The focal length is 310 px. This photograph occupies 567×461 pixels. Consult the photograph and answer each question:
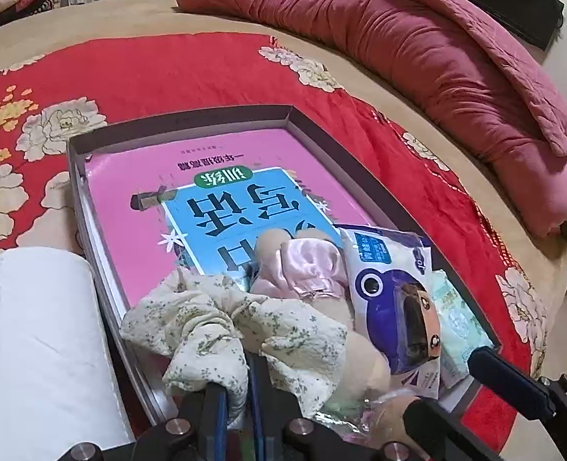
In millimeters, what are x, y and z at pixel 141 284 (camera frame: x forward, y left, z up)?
(164, 83, -30)

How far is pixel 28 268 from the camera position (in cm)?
8.4

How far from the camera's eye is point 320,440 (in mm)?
66

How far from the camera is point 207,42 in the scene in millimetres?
493

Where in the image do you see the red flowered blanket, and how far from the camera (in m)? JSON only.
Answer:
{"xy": [144, 72], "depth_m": 0.368}

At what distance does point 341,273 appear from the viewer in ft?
0.519

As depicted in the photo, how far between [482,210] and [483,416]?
0.299 metres

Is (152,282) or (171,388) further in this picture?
(152,282)

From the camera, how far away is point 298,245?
16.7 centimetres

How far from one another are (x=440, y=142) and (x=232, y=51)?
0.398 meters

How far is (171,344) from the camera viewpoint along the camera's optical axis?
0.108 meters

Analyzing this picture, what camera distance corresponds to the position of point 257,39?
572 mm

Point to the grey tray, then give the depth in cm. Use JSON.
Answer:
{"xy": [190, 118], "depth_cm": 25.7}

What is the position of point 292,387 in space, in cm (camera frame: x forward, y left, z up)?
(10.5, -0.4, -5.9)

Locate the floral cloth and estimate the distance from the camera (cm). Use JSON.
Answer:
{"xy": [229, 332], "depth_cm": 11.1}

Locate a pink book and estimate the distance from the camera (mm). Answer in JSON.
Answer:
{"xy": [205, 187], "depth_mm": 231}

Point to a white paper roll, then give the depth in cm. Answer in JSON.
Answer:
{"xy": [19, 363], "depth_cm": 6.3}

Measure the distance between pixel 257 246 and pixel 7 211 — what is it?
206 mm

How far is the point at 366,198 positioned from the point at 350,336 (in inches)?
6.41

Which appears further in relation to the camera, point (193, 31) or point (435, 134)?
point (193, 31)

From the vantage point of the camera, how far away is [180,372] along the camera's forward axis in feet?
0.295

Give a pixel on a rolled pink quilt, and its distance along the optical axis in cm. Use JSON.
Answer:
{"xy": [419, 57], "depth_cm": 53.6}
